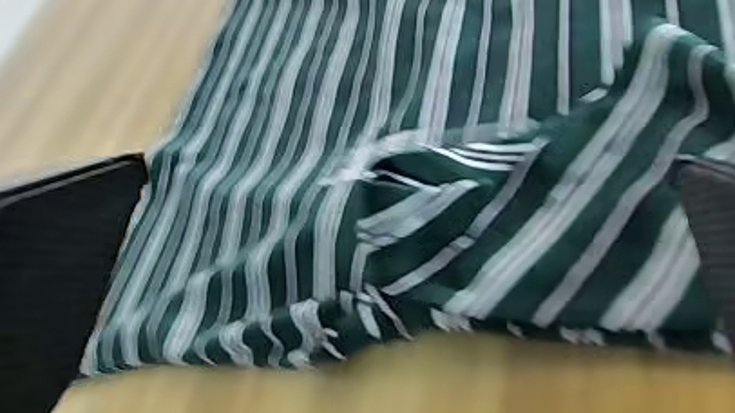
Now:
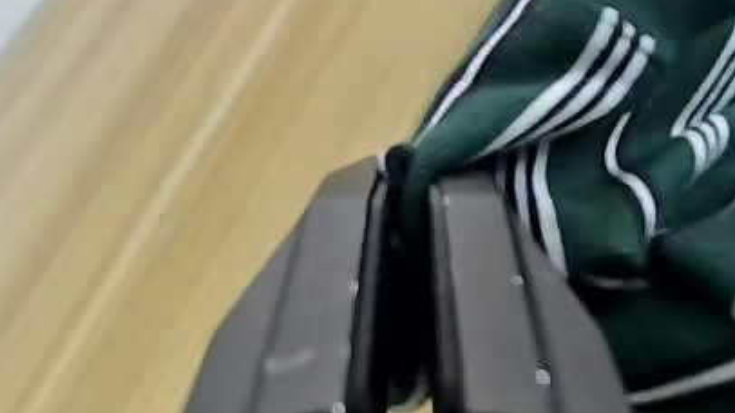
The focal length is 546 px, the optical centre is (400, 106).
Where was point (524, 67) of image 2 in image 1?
moved
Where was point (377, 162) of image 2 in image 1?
moved
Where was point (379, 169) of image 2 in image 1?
moved
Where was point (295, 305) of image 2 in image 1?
moved
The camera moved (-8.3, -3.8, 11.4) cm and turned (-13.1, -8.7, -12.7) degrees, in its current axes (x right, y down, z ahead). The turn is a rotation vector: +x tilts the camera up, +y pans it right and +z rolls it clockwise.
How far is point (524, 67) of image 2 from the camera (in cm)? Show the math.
Same point in image 1: it moved, so can't triangulate
Estimated depth ≈ 8.9 cm
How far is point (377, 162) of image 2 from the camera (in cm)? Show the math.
Same point in image 1: it moved, so can't triangulate
Estimated depth ≈ 7.7 cm
